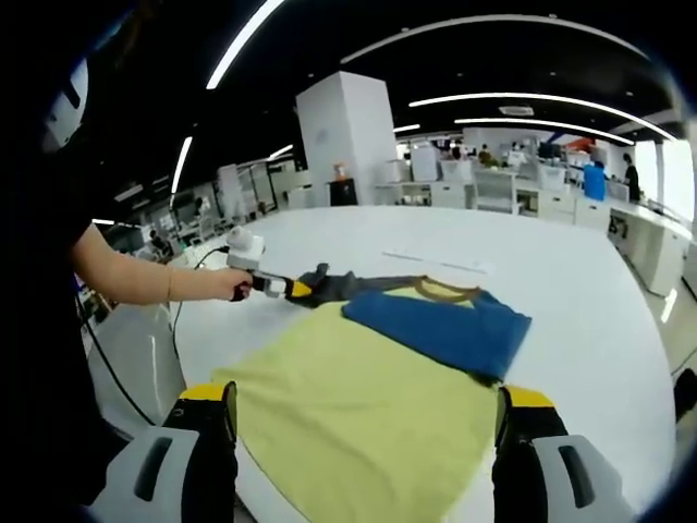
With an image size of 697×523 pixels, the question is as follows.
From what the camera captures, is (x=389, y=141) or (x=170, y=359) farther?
(x=389, y=141)

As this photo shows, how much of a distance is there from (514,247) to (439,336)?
1.410ft

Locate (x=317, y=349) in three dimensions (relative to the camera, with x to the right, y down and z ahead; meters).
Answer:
(-0.067, 0.104, 0.335)

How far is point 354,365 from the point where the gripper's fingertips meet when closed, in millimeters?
182

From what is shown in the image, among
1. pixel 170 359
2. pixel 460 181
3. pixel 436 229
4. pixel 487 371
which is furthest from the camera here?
pixel 460 181

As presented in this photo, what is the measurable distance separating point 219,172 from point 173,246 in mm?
2054

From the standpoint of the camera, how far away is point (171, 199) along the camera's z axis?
377.2 cm

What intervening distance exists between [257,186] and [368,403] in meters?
6.073

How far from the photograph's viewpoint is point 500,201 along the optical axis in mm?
1857

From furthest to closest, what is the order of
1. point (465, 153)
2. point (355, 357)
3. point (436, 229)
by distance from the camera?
point (465, 153) > point (436, 229) > point (355, 357)

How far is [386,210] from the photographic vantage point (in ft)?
3.861

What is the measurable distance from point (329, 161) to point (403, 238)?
2.764 metres

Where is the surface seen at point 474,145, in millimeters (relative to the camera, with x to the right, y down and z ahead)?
(3275, -3926, 5302)

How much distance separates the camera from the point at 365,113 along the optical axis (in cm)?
261.3

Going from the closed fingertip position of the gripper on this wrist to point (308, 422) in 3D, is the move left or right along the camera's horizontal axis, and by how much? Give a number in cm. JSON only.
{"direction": "left", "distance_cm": 7.2}

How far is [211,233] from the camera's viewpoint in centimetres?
408.8

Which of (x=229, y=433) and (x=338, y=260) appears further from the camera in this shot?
(x=338, y=260)

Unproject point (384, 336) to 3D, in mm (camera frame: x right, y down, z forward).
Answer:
(35, 84, 341)

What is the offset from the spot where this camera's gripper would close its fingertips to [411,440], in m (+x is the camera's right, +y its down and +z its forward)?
(0.038, 0.105, 0.060)

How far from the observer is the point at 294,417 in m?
0.231

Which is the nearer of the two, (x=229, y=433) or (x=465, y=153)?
(x=229, y=433)

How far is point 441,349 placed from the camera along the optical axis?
0.948 feet

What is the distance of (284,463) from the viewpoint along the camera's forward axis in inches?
6.93

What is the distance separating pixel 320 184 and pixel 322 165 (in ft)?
0.998

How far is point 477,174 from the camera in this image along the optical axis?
1906 millimetres

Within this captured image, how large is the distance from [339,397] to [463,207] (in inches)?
92.61

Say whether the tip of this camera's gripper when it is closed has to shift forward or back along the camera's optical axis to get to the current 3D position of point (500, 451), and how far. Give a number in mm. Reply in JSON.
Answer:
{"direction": "back", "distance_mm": 67}
